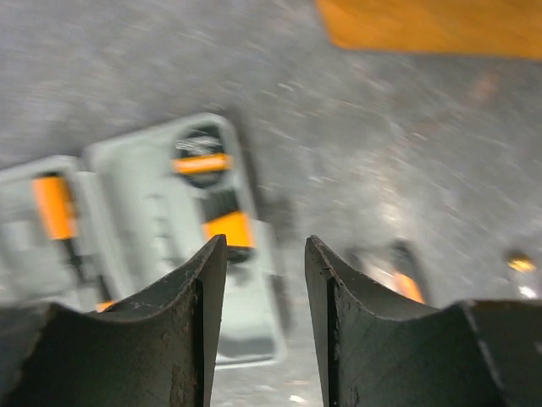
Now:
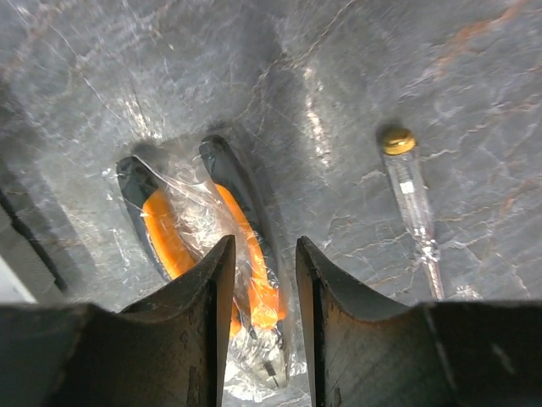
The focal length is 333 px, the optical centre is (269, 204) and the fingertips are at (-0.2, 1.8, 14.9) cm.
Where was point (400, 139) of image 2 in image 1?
[522, 261]
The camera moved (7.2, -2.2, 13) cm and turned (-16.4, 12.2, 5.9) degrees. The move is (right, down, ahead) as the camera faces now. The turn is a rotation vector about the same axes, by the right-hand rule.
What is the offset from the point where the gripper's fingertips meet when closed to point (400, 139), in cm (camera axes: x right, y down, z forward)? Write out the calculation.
Match in image 1: (522, 261)
Lens distortion: small, but the point shifts too little to triangulate reliably
Depth ≈ 14.2 cm
Right of the camera = (x − centre x) × depth / focal length = (400 − 269) × 14.2 / 333 = 5.6 cm
Down from the camera = (y − centre y) × depth / focal length = (139 − 204) × 14.2 / 333 = -2.8 cm
From the fingertips = (right, down, depth) − fingertips = (5.6, -2.8, 14.2) − (-0.2, 1.8, 14.9) = (5.8, -4.6, -0.7) cm
Between the fingers? no
